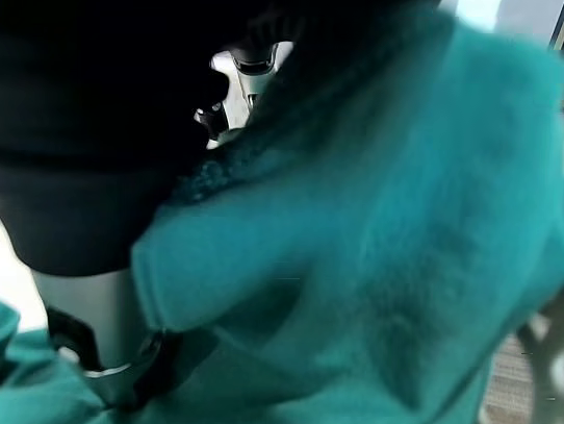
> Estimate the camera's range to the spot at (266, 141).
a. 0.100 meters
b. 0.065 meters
b. 0.065 meters
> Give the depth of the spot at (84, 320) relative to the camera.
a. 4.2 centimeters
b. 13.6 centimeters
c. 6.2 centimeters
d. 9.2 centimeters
c. 6.2 centimeters
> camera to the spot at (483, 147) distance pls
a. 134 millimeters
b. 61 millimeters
b. 61 millimeters
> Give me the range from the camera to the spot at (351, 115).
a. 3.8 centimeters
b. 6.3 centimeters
b. 6.3 centimeters
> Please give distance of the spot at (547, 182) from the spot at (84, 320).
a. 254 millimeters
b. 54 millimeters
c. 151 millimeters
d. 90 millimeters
d. 90 millimeters
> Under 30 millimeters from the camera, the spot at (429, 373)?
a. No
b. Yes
a. No
